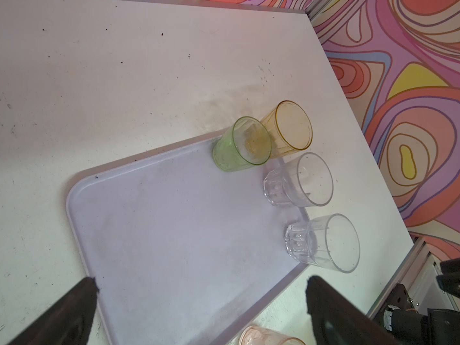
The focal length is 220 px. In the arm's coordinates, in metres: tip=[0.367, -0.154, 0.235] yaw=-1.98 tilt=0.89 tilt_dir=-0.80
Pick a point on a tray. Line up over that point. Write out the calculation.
Tray: pixel (178, 228)
Going straight down, the gripper lands at: (126, 263)
Gap right in the picture ≈ 0.071 m
Gap up in the picture ≈ 0.044 m
Picture right, in the arm's axes = (cos(yaw), sin(yaw)) = (cos(-1.98), sin(-1.98)) = (-0.398, -0.917)
Picture up, in the arm's axes = (-sin(yaw), cos(yaw)) = (0.917, -0.398)
Move = gap right × picture right + gap up × picture up = 0.071 × (-0.398, -0.917) + 0.044 × (0.917, -0.398) = (0.012, -0.083) m
Goal = tip + move = (0.367, -0.154) + (0.012, -0.083) = (0.379, -0.237) m
Length of the move = √(0.012² + (-0.083)²) = 0.084 m
Lined up already (within 0.02 m)? 0.084 ≥ 0.02, so no
